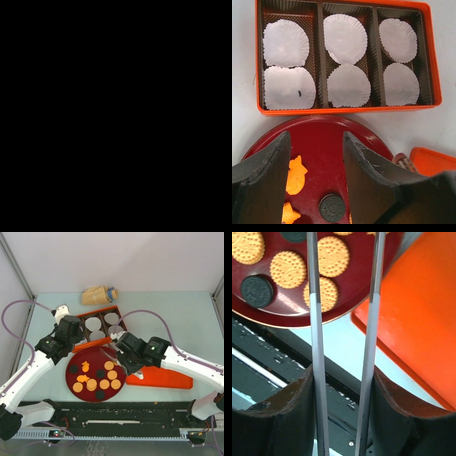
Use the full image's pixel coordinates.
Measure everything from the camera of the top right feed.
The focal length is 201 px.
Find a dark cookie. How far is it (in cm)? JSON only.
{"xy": [331, 207], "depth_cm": 33.9}
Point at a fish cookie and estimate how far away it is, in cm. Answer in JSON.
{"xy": [296, 175], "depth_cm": 33.9}
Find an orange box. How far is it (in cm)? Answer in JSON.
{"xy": [434, 69], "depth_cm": 36.7}
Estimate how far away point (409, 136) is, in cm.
40.1
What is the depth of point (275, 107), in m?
0.341
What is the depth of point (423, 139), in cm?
40.6
